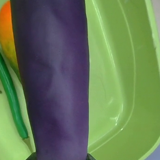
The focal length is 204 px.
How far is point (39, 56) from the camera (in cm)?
9.3
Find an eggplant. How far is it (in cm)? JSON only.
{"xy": [53, 83], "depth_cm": 9.5}
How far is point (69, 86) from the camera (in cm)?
9.7
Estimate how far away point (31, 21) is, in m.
0.090
